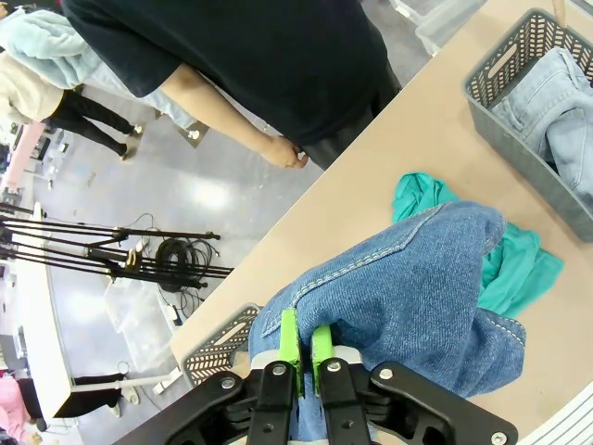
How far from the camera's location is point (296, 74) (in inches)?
21.69

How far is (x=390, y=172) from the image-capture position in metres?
0.558

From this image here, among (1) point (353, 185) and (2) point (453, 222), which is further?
(1) point (353, 185)

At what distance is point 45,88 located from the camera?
182.3 cm

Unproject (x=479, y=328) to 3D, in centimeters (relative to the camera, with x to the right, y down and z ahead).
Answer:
(8.5, 4.9, 13.3)

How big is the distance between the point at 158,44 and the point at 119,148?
252.5cm

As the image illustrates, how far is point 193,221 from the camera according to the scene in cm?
206.2

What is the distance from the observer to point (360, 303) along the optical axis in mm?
132

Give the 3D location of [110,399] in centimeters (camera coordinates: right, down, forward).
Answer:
(-150.3, 143.3, 216.5)

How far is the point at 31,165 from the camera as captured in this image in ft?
13.741

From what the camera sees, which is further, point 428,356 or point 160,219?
point 160,219

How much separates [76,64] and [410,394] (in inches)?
72.62

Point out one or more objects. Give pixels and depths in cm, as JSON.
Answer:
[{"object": "denim", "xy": [408, 288], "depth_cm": 13.3}]

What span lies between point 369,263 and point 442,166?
43.8cm

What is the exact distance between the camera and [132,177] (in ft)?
8.466

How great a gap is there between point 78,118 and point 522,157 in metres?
2.861

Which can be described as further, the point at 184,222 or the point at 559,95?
the point at 184,222

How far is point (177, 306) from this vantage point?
2.020 m
